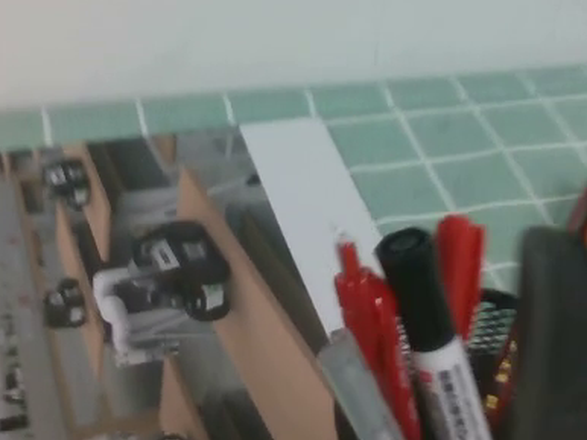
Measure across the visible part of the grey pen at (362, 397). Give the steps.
Actual size ≈ 1.1 cm
Opposite edges: (341, 409), (379, 389)
Size in pixels = √((379 - 341)² + (409 - 389)²) = 43 px
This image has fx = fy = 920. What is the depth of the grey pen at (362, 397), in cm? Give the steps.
Depth = focal length · actual size / size in pixels = 920 · 1.1 / 43 = 23.5 cm
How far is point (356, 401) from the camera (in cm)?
23.7
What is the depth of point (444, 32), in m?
0.545
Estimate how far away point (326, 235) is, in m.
0.448
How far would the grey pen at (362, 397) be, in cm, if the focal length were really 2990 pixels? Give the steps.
Depth = focal length · actual size / size in pixels = 2990 · 1.1 / 43 = 76.5 cm
